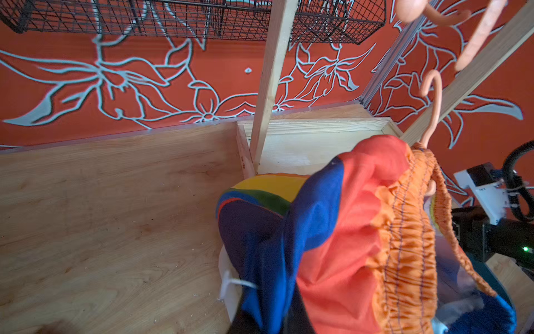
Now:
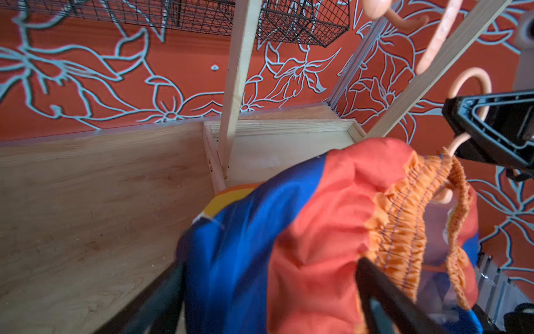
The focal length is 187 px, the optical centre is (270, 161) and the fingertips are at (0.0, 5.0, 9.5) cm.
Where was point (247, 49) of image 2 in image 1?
[281, 53]
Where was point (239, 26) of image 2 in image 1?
[274, 31]
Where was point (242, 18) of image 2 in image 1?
[278, 24]
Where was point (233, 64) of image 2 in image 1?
[267, 68]
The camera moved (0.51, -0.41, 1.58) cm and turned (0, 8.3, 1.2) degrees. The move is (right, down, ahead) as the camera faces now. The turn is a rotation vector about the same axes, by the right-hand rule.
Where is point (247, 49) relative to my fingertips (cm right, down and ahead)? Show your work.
Match in image 1: (281, 53)
Lens distortion: small
Without the rotation = (281, 53) rotated by (0, -8.3, -1.2) degrees = (252, 53)
Disparity in x = 252 - 247 = 5 px, too small to triangulate
Depth by eye ≈ 24.2 cm
Right of the camera ≈ -2.9 cm
Down from the camera ≈ -13.6 cm
From the fingertips = (right, down, depth) - fingertips = (-2.9, -13.6, 24.2) - (0.0, 5.0, 9.5) = (-2.9, -18.6, 14.7) cm
Would the fingertips close on that exact spot? no
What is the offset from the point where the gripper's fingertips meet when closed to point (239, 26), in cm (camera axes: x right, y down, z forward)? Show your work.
Match in image 1: (274, 31)
Lens distortion: small
Without the rotation = (274, 31) rotated by (0, -8.3, -1.2) degrees = (244, 30)
Disparity in x = 244 - 239 = 5 px, too small to triangulate
Depth by eye ≈ 23.2 cm
Right of the camera ≈ -3.8 cm
Down from the camera ≈ -15.8 cm
From the fingertips = (right, down, depth) - fingertips = (-3.8, -15.8, 23.2) - (0.0, 5.0, 9.5) = (-3.8, -20.8, 13.7) cm
Would the fingertips close on that exact spot? no
